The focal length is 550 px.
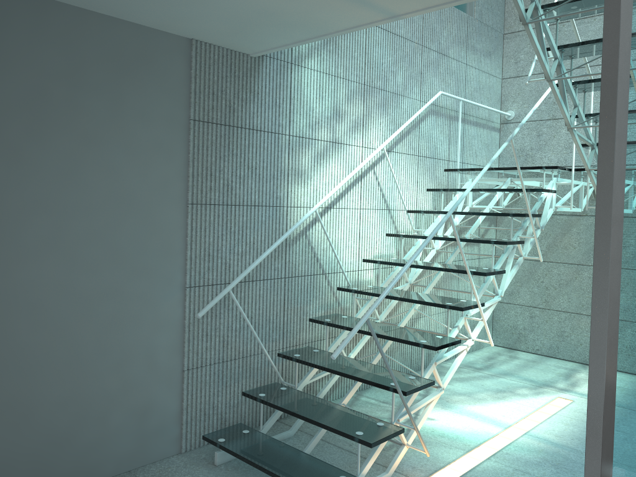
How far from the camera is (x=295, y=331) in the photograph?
3.21m

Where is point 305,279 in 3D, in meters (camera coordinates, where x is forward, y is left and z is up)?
(3.24, 0.07, -0.35)

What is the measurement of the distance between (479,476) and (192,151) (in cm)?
203

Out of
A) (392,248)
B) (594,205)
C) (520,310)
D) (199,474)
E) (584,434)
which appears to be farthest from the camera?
(520,310)

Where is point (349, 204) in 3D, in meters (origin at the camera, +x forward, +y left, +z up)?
(3.52, -0.20, 0.09)

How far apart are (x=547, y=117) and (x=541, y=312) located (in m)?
1.67

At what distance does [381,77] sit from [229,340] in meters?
1.99

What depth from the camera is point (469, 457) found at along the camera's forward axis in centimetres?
273

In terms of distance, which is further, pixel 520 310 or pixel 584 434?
pixel 520 310

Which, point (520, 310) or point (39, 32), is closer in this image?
point (39, 32)

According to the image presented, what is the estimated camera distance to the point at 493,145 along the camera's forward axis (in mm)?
4914

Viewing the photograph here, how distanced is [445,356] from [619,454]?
1.69 meters

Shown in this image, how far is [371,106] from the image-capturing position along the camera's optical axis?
143 inches

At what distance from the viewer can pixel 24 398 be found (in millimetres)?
2152

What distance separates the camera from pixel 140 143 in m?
2.46

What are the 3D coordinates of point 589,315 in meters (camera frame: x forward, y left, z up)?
(4.47, -2.20, -0.78)

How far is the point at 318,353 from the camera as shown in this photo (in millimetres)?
2981

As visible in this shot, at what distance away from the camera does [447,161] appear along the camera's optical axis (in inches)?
172

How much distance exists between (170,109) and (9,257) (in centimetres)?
95

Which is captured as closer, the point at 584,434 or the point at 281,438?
the point at 281,438

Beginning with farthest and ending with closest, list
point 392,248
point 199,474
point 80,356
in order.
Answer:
1. point 392,248
2. point 199,474
3. point 80,356

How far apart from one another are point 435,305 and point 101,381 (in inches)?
63.9

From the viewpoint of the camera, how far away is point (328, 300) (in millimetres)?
3396
